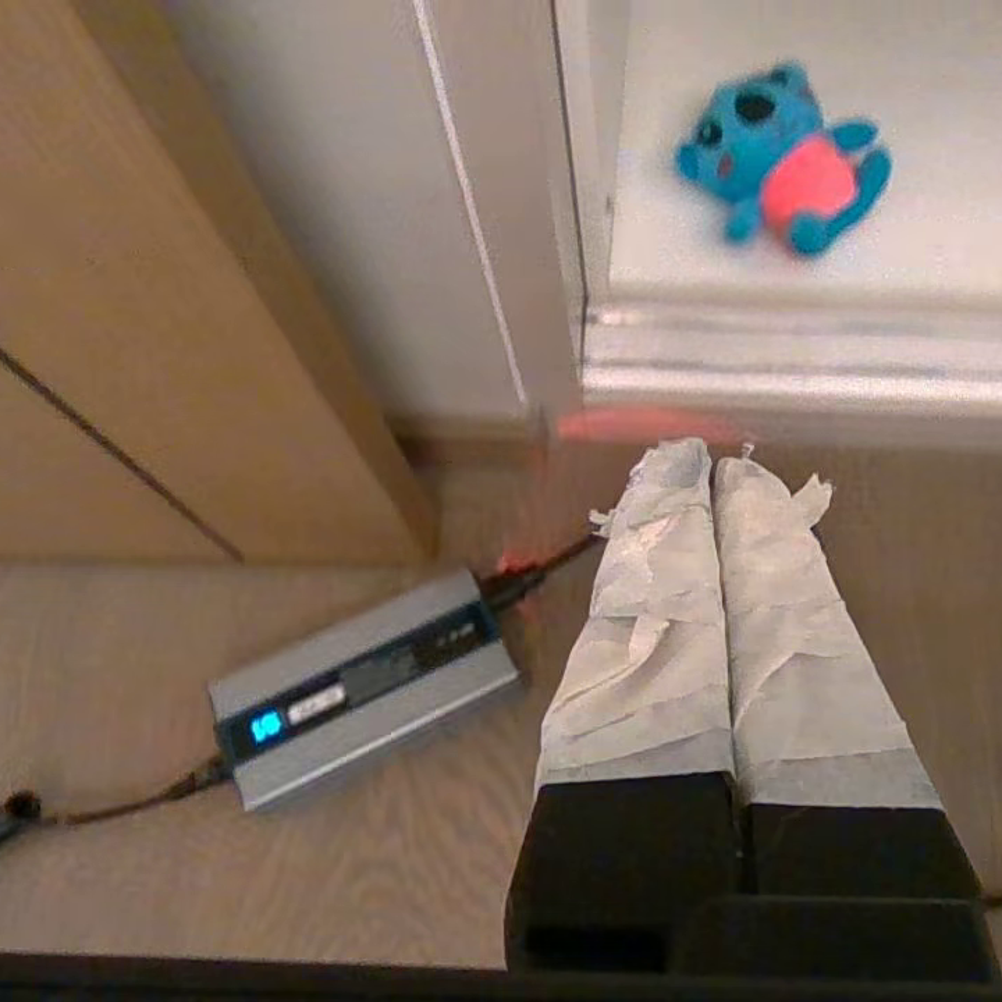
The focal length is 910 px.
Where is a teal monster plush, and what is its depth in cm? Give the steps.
Pixel: (764, 157)
Edges: (707, 106), (852, 223)
Apparent span = √((852 - 707)² + (223 - 106)²) = 186 px
Actual span ≈ 16.1 cm
Distance from the camera = focal length · actual span / apparent span = 910 · 16.1 / 186 = 78.8 cm
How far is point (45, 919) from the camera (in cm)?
68.4
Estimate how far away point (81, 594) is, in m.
0.781
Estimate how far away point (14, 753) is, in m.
0.732
